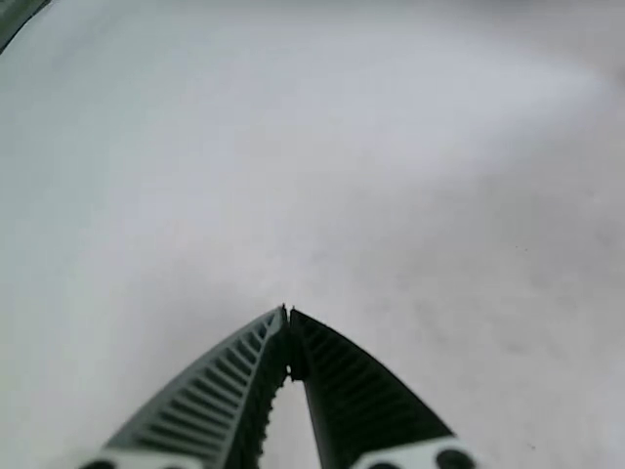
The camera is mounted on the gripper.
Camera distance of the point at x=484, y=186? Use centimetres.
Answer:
22.6
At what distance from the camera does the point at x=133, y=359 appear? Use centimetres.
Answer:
22.4
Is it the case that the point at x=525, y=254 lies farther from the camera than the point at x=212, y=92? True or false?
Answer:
False
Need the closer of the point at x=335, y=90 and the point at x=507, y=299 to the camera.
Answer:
point at x=507, y=299
